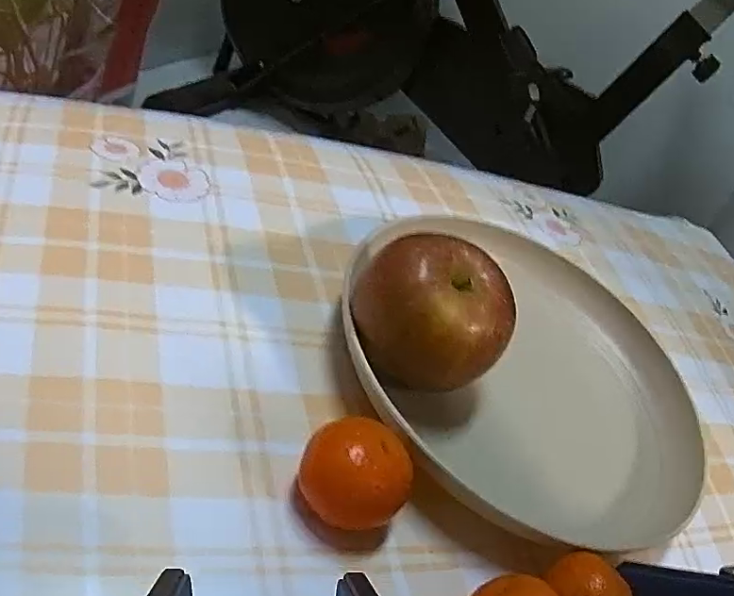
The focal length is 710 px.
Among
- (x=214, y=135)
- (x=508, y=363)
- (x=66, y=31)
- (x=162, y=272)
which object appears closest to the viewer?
(x=162, y=272)

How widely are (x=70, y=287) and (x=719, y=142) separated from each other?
138.6 centimetres

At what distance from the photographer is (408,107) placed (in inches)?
59.68

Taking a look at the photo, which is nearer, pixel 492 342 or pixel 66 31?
pixel 492 342

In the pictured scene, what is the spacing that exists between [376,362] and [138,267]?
11.1 centimetres

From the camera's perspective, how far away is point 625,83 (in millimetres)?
1107

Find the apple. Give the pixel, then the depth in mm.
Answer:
(433,311), 260 mm

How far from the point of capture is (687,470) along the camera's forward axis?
31.1 cm

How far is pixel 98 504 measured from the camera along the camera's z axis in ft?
0.679

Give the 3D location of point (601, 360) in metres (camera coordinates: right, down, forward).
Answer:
(0.130, 0.031, 0.375)

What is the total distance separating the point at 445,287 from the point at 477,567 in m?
0.106

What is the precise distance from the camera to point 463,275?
27.3 centimetres

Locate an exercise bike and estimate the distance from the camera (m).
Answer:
(464, 0), 1.194 m

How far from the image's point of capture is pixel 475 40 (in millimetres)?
1210

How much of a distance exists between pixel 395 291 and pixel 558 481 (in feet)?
0.374

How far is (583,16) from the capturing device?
4.407 feet

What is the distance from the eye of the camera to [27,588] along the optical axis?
0.580 feet

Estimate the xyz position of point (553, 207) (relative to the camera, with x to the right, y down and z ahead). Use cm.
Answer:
(14.0, -7.0, 51.7)

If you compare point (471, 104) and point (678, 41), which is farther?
point (471, 104)
